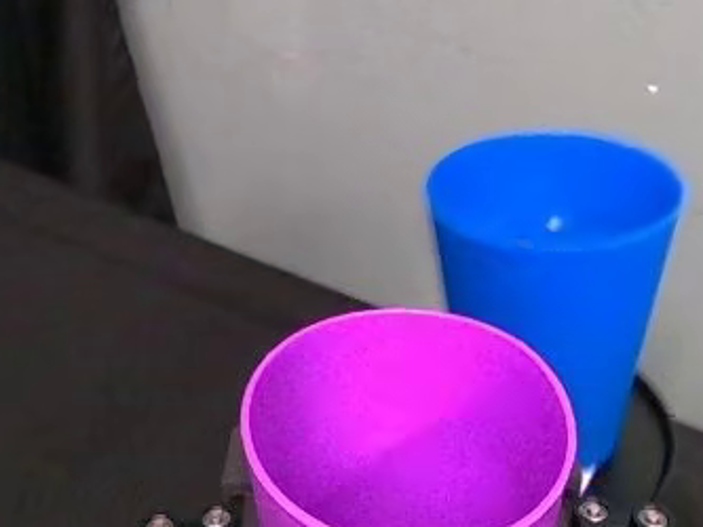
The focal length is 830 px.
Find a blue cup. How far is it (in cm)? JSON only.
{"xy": [556, 222], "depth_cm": 24.1}
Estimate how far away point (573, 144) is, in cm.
23.4
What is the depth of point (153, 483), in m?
0.362
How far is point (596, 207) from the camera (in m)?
0.233
